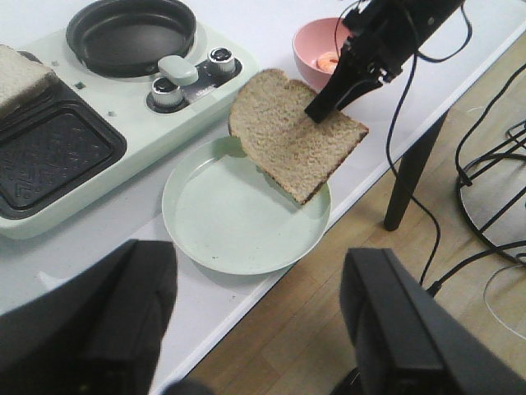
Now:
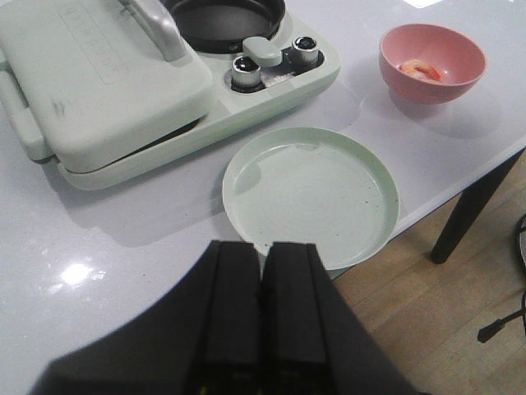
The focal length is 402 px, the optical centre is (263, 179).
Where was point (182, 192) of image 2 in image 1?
[124, 221]
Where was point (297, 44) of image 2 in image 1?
[213, 56]
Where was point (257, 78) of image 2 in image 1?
[179, 96]
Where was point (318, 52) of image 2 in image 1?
[234, 61]
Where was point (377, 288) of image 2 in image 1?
[340, 265]
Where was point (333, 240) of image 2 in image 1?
[276, 240]
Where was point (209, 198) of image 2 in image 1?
[151, 222]
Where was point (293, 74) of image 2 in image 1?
[214, 86]
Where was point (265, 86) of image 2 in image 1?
[188, 103]
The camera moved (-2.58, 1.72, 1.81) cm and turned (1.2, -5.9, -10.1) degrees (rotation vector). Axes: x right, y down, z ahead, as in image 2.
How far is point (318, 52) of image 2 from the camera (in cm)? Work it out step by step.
Same point in image 1: (234, 61)
Lens distortion: small
Corrected for the turn = (234, 61) rotated by (-1.2, 5.9, 10.1) degrees = (296, 70)
Disparity in x = 296 - 318 = -22 px
Pixels from centre = 296 - 263 = 33 px
Depth = (focal length × move right - pixels from centre × move ahead) / disparity = (402 × (-2.58) - 33 × 1.81) / (-22) = (-1037.16 - 59.73) / (-22) = -1096.89 / (-22) = 49.9 cm
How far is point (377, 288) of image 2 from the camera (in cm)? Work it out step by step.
Same point in image 1: (340, 265)
Lens distortion: small
Corrected for the turn = (340, 265) rotated by (-1.2, 5.9, 10.1) degrees = (367, 292)
Disparity in x = 367 - 377 = -10 px
Pixels from centre = 367 - 263 = 104 px
Depth = (focal length × move right - pixels from centre × move ahead) / disparity = (402 × (-2.58) - 104 × 1.81) / (-10) = (-1037.16 - 188.24) / (-10) = -1225.4 / (-10) = 122.5 cm
